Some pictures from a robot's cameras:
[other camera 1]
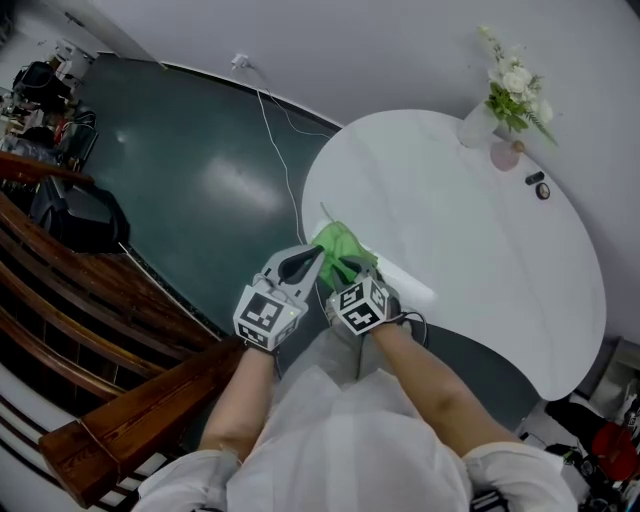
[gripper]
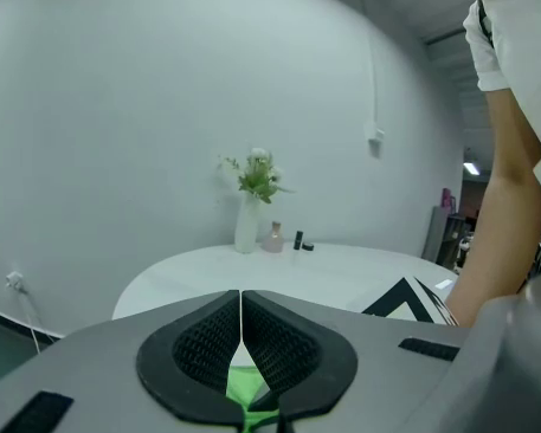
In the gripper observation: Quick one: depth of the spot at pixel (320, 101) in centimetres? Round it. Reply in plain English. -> Around 71 cm.
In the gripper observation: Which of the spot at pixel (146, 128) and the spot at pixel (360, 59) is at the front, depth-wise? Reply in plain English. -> The spot at pixel (146, 128), I think.
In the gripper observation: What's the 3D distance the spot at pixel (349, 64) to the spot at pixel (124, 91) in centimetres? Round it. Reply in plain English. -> Best guess: 105 cm.
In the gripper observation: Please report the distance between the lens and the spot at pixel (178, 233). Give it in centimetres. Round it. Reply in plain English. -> 60 cm from the camera.
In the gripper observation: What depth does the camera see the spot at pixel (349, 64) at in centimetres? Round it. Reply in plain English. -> The spot at pixel (349, 64) sits about 74 cm away.
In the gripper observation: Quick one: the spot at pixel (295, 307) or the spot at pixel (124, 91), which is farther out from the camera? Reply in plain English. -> The spot at pixel (124, 91), I'd say.
